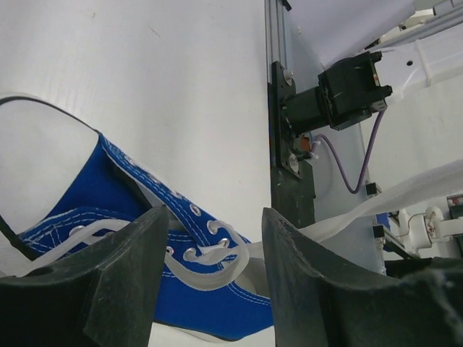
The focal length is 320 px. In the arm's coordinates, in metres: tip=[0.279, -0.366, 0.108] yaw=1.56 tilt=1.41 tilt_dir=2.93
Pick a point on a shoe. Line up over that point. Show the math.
Shoe: pixel (45, 189)
Going straight down, the gripper lands at: (101, 240)
Error right in the picture ≈ -0.056 m
Error up in the picture ≈ 0.008 m
Picture right, in the arm's axes = (cos(yaw), sin(yaw)) = (cos(1.56), sin(1.56)) = (0.011, 1.000)
Picture up, in the arm's axes = (-sin(yaw), cos(yaw)) = (-1.000, 0.011)
Move = error right · picture right + error up · picture up = -0.056 · (0.011, 1.000) + 0.008 · (-1.000, 0.011) = (-0.009, -0.056) m
Target = tip + move = (0.279, -0.366) + (-0.009, -0.056) = (0.270, -0.422) m
Distance to move = √((-0.009)² + (-0.056)²) = 0.057 m
Lined up before the move (within 0.02 m)? 0.057 ≥ 0.02, so no
